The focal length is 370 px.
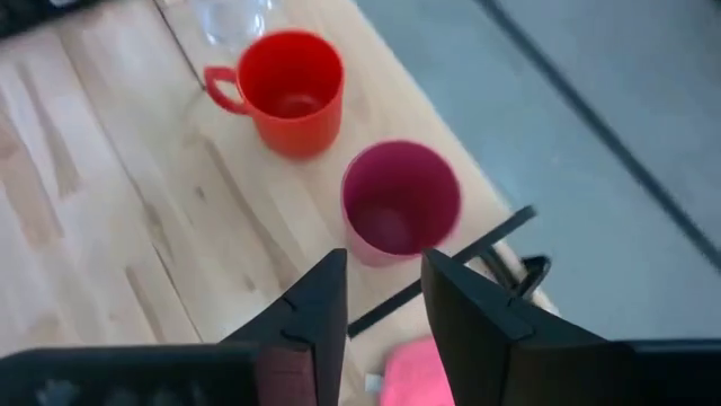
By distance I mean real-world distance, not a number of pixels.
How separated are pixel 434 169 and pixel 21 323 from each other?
20.60 inches

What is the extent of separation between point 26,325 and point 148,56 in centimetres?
39.8

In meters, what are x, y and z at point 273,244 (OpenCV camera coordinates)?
(-0.114, 0.056, 0.490)

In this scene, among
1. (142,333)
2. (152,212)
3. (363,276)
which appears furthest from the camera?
(152,212)

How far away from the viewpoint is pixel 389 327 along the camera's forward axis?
46.9 cm

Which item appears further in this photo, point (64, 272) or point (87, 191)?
point (87, 191)

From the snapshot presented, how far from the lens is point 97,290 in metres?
0.457

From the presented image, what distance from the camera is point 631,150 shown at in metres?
1.557

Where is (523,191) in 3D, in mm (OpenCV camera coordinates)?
(647, -44, 1445)

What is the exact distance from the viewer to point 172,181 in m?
0.506

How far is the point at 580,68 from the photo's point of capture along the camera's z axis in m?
1.670

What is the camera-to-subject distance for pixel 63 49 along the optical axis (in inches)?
21.78

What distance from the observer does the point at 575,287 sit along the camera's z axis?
1.342m

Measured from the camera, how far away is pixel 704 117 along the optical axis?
64.30 inches

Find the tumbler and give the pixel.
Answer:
(401, 203)

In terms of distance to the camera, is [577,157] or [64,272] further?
[577,157]

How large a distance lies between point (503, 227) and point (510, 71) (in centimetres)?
153.2

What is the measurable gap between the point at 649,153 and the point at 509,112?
2.075ft
